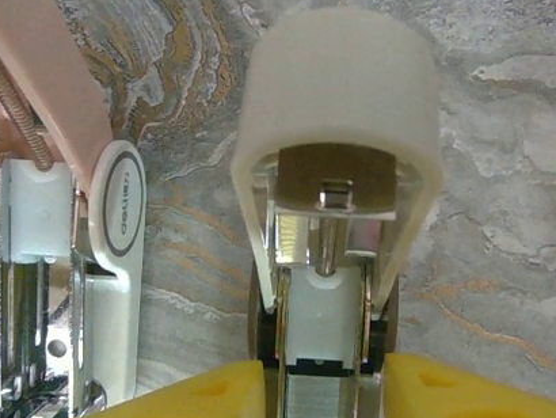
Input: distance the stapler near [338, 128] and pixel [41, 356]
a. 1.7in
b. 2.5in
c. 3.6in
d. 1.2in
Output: c
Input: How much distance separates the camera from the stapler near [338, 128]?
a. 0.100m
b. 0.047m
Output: b
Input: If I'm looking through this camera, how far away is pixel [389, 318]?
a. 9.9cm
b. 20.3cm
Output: a
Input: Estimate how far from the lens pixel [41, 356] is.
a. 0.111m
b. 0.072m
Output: a
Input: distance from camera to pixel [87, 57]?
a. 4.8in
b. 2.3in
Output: a
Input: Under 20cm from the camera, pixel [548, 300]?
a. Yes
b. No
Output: a
